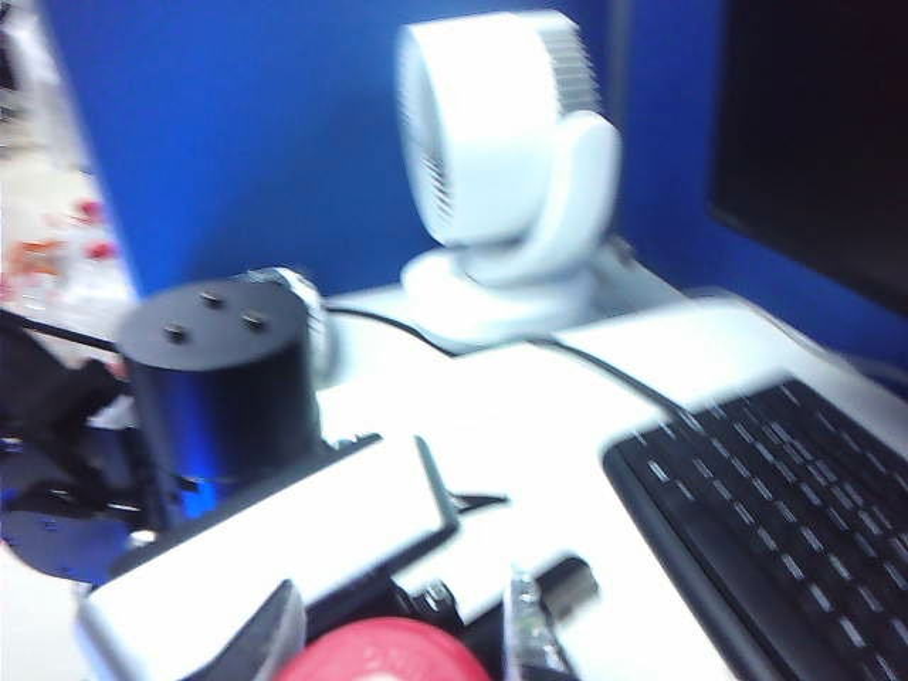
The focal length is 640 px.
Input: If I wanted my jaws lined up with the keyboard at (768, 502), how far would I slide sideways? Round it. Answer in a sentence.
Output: The lateral move that lines the hand up with the keyboard is 18 cm right.
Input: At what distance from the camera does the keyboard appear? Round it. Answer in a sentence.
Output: The keyboard sits 36 cm from the camera.
